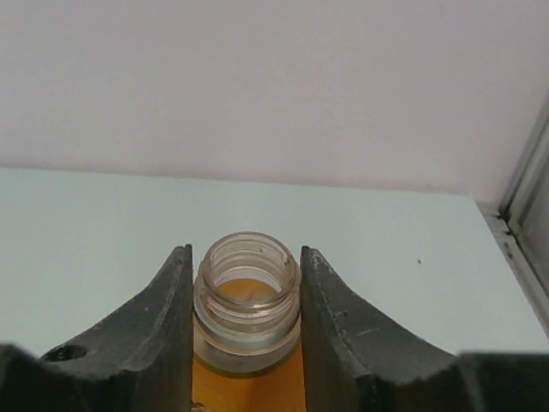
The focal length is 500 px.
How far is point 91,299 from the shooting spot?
0.439 metres

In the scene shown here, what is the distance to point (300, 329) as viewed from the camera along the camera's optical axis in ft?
0.468

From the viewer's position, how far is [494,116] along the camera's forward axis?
549 mm

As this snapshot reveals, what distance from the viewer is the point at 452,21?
0.487 m

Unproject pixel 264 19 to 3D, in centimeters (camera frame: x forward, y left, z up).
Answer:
(48.5, 1.0, 18.1)

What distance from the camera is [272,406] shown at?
5.71 inches

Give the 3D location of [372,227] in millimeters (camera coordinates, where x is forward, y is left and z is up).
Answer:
(549, -106, -24)

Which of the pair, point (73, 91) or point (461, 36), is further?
point (73, 91)

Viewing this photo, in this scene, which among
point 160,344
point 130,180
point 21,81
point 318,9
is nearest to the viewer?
point 160,344

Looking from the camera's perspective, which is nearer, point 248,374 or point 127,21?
point 248,374

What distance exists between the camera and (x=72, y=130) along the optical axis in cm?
55.8

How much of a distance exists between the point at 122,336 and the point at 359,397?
1.62 inches

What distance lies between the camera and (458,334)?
44.2 cm

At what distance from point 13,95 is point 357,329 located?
1.814 ft

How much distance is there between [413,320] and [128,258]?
0.272m

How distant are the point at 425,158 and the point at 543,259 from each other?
0.540ft

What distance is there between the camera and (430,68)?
20.35 inches
